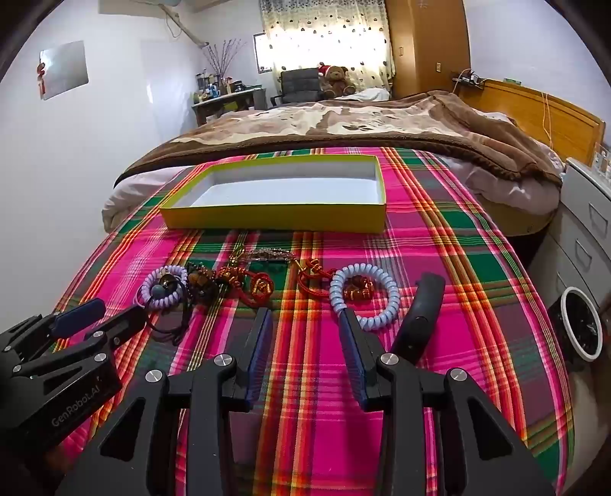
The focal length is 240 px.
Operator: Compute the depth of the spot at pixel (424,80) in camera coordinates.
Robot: Maybe 51.8 inches.
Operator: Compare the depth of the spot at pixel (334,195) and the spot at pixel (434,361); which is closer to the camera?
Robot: That would be the spot at pixel (434,361).
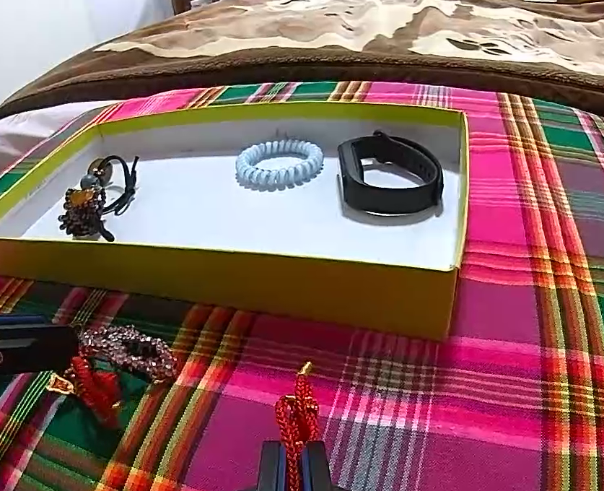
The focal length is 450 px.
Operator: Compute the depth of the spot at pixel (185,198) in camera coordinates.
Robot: Maybe 10.1 inches.
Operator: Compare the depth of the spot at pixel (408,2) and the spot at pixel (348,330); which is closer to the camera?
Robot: That would be the spot at pixel (348,330).
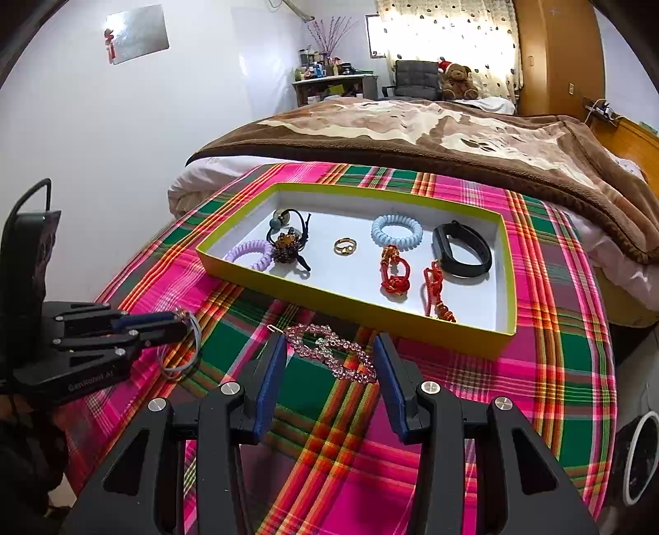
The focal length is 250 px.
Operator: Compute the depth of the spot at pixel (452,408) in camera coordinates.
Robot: Maybe 2.5 inches.
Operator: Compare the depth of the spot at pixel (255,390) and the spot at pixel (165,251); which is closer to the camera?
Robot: That would be the spot at pixel (255,390).
